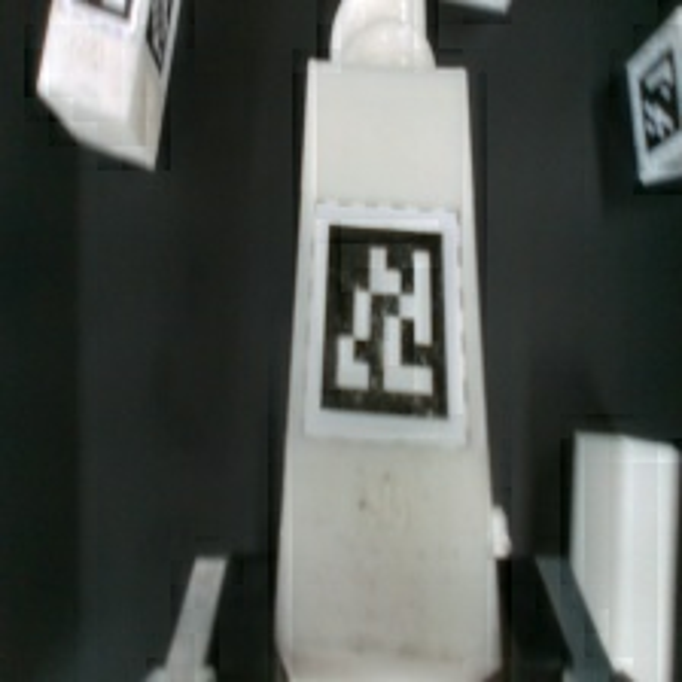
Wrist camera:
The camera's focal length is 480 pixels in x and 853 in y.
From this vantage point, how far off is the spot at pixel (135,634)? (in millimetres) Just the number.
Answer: 183
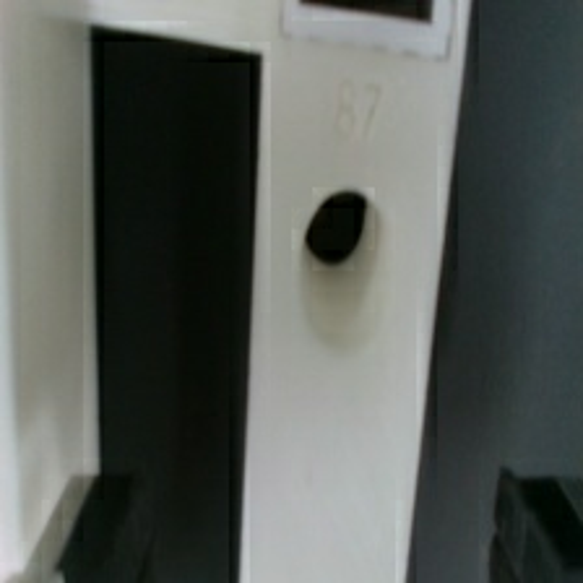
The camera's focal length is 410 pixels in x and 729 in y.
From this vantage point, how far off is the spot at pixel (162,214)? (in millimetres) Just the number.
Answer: 96
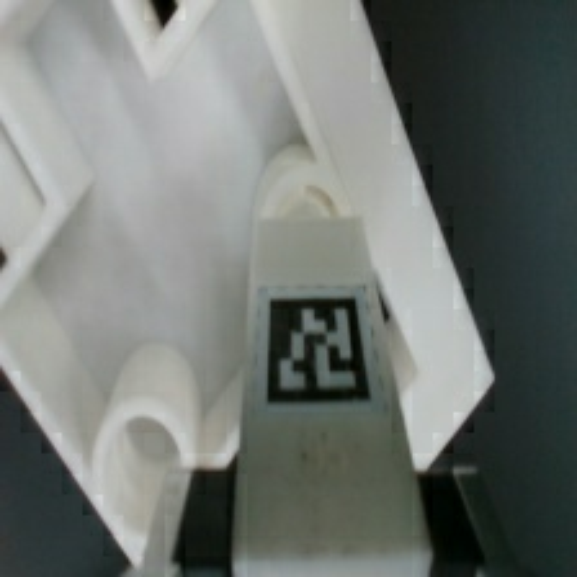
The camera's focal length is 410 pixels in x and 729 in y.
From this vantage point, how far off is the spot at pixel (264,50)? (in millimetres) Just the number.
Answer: 144
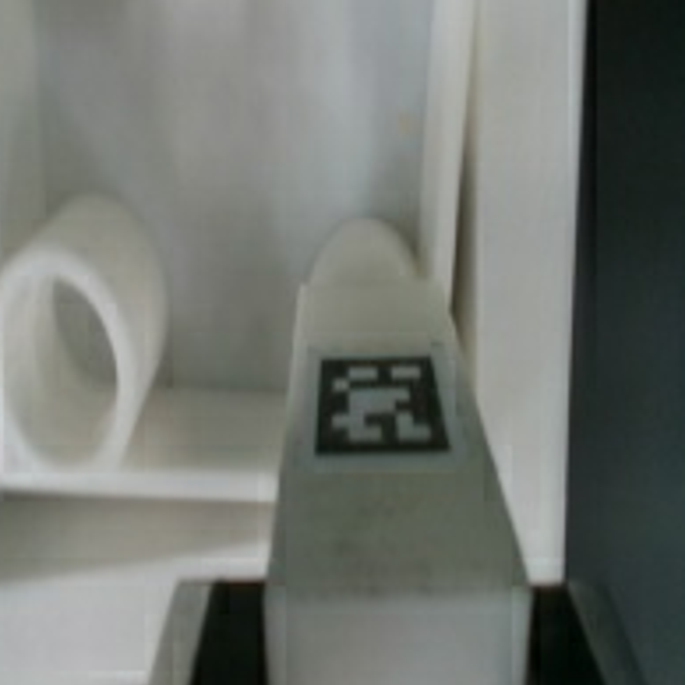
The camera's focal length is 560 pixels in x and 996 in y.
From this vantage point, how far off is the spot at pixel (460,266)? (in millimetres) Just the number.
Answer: 128
